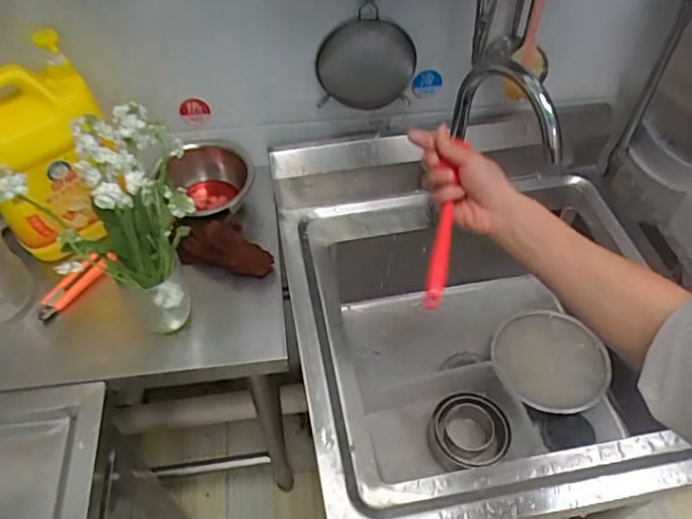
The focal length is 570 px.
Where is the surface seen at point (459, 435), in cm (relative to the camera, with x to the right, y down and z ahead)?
(18.4, 28.6, 93.6)

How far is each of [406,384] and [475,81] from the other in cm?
48.4

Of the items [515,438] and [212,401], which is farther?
[212,401]

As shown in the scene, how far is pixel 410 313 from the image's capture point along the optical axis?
42.48 inches

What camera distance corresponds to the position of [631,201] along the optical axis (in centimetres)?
105.6

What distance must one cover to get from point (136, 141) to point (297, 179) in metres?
0.30

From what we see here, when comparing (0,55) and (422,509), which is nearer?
(422,509)

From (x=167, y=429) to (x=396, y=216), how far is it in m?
0.88

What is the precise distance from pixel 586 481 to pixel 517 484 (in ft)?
0.27

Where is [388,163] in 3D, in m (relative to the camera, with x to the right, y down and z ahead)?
(0.070, -0.159, 0.957)

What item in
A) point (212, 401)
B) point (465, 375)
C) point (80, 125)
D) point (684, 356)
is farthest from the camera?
point (212, 401)

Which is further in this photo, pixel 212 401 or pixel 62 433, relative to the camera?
pixel 212 401

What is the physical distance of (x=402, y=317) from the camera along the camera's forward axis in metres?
1.07

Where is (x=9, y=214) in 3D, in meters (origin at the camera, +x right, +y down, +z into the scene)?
(-0.493, -0.066, 0.830)

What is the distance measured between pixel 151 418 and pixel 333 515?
91.4cm

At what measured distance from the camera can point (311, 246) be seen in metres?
0.97

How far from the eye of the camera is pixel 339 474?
708mm

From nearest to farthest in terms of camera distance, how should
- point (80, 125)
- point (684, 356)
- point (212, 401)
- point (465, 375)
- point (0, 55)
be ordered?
point (684, 356) < point (80, 125) < point (0, 55) < point (465, 375) < point (212, 401)

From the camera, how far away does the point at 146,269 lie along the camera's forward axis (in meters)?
0.76

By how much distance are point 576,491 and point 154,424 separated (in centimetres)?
108.7

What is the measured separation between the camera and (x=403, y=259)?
1.02 metres

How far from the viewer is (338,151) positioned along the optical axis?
92.6 centimetres

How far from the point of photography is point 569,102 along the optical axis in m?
1.01
